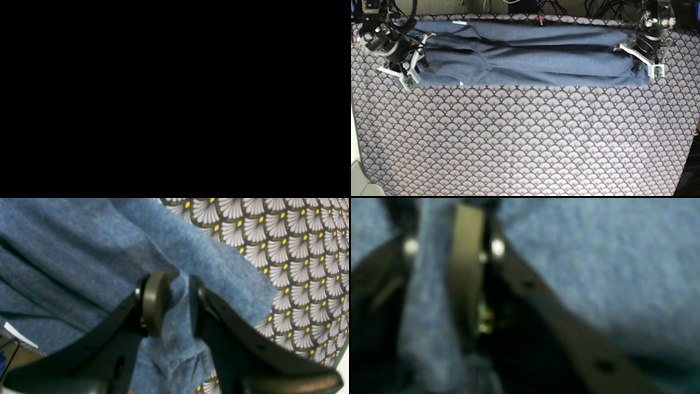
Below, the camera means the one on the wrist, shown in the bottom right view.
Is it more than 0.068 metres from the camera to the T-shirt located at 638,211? Yes
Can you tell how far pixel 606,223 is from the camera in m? 0.121
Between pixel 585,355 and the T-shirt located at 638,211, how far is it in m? 0.070
